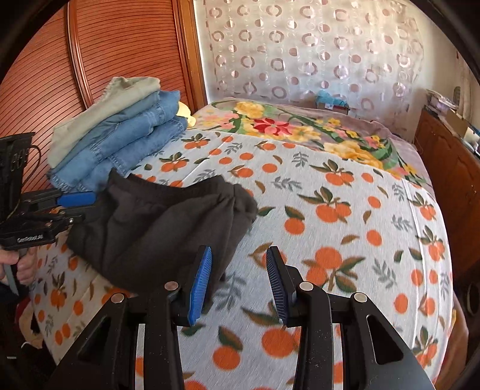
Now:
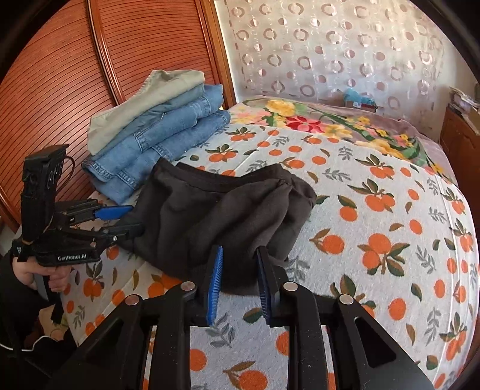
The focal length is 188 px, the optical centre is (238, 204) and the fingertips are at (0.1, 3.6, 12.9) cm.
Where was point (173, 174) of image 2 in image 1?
[121, 186]
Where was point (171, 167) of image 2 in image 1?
[120, 180]
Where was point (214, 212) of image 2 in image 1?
[155, 226]
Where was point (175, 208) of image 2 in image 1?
[120, 222]
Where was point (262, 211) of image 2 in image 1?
[200, 227]
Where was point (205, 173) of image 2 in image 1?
[152, 185]
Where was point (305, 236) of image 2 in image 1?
[244, 251]
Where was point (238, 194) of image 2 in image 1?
[178, 210]
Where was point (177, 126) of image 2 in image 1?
[131, 135]
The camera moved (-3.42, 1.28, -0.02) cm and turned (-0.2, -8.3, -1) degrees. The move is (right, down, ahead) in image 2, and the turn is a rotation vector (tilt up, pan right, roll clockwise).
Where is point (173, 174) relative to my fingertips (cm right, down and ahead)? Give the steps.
In image 1: (121, 186)
Lens distortion: too large to triangulate
Depth ≈ 22.3 cm
Right of the camera ≈ -8.1 cm
Down from the camera ≈ -3.8 cm
Offset = (right, down, depth) - fingertips = (-8.1, -3.8, 22.3) - (0.1, 3.6, 12.9) = (-8.2, -7.4, 9.4) cm
Between the fingers? no
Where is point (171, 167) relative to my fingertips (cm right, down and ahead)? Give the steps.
In image 1: (120, 180)
Lens distortion: too large to triangulate
Depth ≈ 22.9 cm
Right of the camera ≈ -8.7 cm
Down from the camera ≈ -4.7 cm
Offset = (right, down, depth) - fingertips = (-8.7, -4.7, 22.9) - (0.1, 3.6, 12.9) = (-8.8, -8.3, 10.0) cm
Between the fingers? no
